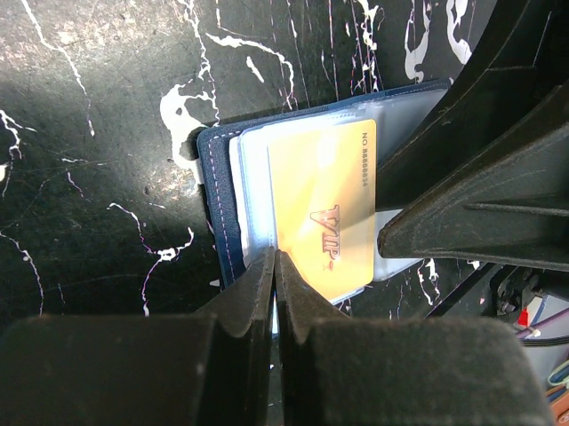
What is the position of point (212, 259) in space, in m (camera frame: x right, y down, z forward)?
(-0.027, 0.018, 0.143)

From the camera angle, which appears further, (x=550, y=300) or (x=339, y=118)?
(x=550, y=300)

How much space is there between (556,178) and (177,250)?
0.144 meters

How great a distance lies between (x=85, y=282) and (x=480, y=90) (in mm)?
174

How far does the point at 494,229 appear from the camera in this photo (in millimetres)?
138

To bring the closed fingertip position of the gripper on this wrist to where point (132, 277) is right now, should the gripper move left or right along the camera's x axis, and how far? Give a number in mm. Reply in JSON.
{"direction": "left", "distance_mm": 51}

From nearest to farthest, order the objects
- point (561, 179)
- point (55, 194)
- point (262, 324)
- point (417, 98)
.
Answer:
point (262, 324) → point (55, 194) → point (561, 179) → point (417, 98)

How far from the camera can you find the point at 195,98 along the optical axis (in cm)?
12.3

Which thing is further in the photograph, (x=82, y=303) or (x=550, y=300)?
(x=550, y=300)

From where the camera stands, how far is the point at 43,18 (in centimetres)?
9.4

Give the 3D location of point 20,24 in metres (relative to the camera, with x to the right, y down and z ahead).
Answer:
(-0.069, -0.051, 0.092)

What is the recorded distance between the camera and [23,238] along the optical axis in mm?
104

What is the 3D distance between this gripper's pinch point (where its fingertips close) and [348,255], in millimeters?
42

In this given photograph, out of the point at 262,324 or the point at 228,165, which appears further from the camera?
the point at 228,165

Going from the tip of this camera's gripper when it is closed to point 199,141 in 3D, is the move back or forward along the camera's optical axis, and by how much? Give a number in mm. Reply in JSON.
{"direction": "back", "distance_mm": 25}

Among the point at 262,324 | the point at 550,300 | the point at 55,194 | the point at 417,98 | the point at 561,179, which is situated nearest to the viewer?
the point at 262,324

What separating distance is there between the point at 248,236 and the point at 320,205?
35mm

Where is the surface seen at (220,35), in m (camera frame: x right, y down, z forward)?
(-0.021, -0.064, 0.123)

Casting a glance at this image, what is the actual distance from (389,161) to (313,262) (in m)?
0.059

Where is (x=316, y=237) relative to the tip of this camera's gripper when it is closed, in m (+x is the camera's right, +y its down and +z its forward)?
(0.019, -0.008, 0.008)

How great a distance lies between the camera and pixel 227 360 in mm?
40

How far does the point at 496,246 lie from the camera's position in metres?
0.142

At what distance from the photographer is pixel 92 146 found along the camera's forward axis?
0.108 m

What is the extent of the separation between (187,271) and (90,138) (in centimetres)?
5.9

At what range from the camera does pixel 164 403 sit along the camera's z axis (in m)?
0.029

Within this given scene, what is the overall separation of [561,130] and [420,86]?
0.289 feet

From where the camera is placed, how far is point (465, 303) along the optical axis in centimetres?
29.5
